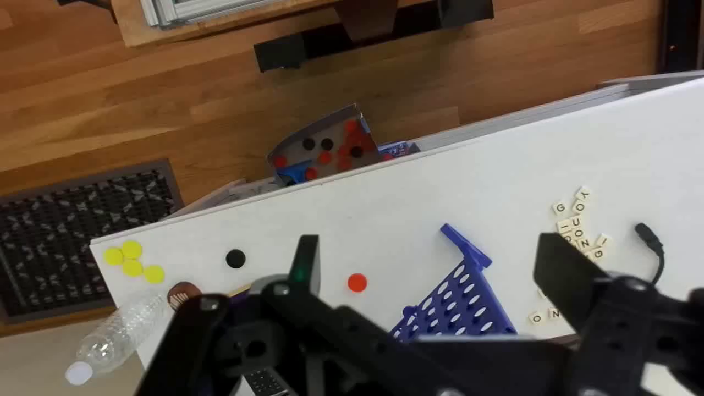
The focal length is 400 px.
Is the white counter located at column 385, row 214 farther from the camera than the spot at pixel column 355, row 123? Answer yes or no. no
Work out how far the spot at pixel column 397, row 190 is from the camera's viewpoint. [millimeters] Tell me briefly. The range from the camera to the spot at pixel column 397, row 190 is 632 millimeters.
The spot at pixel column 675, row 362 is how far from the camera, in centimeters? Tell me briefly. The distance from the camera to the spot at pixel column 675, row 362 is 11.4 centimeters.
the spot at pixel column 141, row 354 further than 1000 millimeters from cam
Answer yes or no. no
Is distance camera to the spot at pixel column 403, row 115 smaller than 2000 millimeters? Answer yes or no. yes
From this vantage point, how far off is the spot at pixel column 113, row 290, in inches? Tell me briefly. The camera sees the spot at pixel column 113, row 290 at a depth of 28.3 inches.
